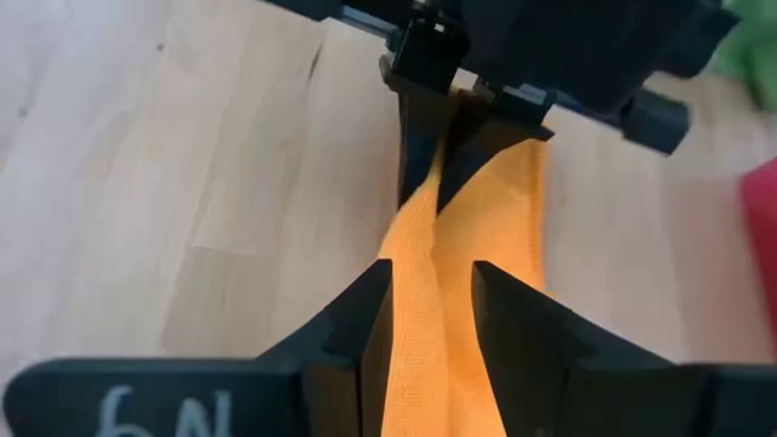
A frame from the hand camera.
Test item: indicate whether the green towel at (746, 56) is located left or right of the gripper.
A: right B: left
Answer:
A
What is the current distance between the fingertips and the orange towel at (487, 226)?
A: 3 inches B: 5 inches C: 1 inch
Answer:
B
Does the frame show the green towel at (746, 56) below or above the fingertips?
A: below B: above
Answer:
B
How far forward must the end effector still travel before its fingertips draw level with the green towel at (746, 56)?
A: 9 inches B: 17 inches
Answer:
A
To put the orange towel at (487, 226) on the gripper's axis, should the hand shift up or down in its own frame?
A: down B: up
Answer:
A
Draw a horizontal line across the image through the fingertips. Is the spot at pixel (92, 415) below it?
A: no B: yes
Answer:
B
